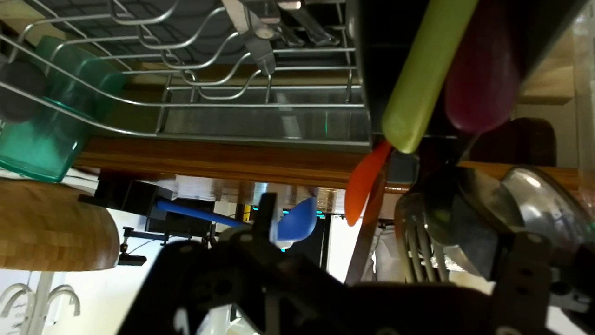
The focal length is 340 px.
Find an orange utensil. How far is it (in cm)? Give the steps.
Position in the image: (365, 181)
Opposite edges: (345, 216), (382, 140)
Span in the image = sqrt((382 - 345)**2 + (216 - 140)**2) = 85 px
True span ~ 5.3 cm
Depth = focal length * true span / span in the image = 340 * 5.3 / 85 = 21.2 cm
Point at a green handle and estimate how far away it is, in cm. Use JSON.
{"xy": [427, 79], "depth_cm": 11.2}
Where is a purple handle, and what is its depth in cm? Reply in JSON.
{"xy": [483, 79], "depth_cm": 10.6}
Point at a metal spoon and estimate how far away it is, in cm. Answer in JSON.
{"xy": [541, 195], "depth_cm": 14.0}
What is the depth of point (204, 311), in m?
0.11
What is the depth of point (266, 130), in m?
0.36
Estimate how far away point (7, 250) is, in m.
0.46
